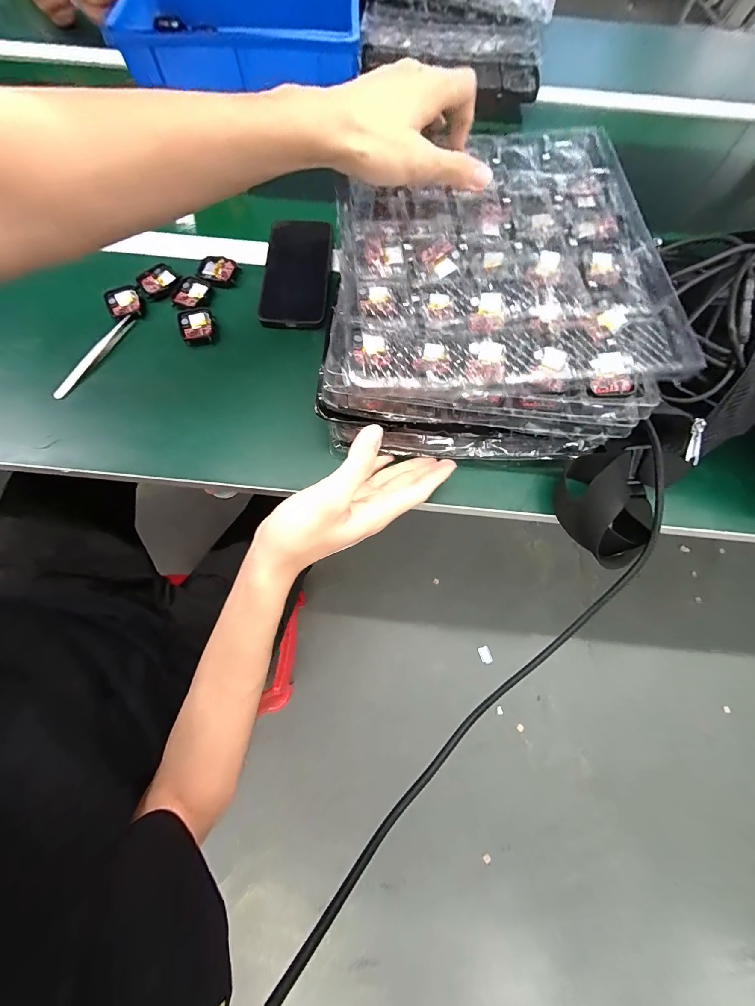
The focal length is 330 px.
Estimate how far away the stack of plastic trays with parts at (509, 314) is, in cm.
32.6
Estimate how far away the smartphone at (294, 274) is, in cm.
40.3
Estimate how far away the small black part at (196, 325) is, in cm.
38.7
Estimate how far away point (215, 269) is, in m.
0.411
